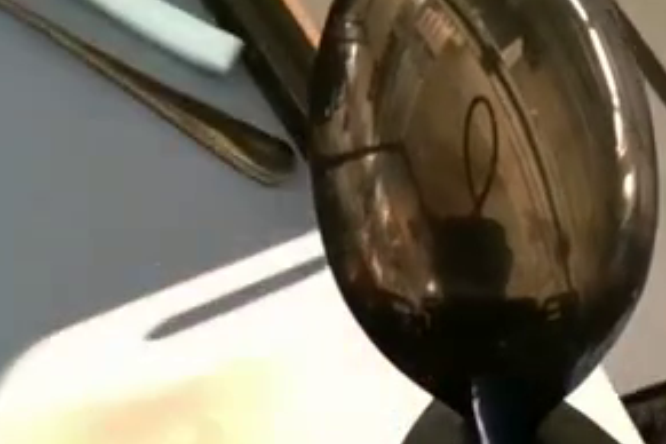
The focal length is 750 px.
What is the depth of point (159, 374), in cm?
23.9
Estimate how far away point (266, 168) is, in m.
0.27
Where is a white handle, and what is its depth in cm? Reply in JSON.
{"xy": [154, 17], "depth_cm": 26.7}
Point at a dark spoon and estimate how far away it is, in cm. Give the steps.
Location: (479, 113)
Edges: (353, 310), (630, 310)
Apparent size = 630 − 353 = 277 px
Real size ≈ 3.4 cm
Depth = focal length × real size / apparent size = 750 × 3.4 / 277 = 9.2 cm
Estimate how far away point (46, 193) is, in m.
0.24
